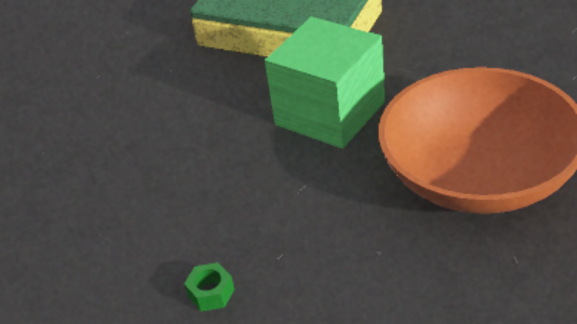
If I drew a straight line from the spot at pixel 338,14 to the nut @ 204,278, how long would it be?
Answer: 0.194 m.
Please tell me whether the sponge @ 280,3 or the nut @ 204,278 is farther from the camera.
Answer: The sponge.
The spot at pixel 499,141 or the spot at pixel 224,39, farther from camera?
Answer: The spot at pixel 224,39.
For this image, determine the depth of the bowl @ 483,139.
Answer: 0.467 m.
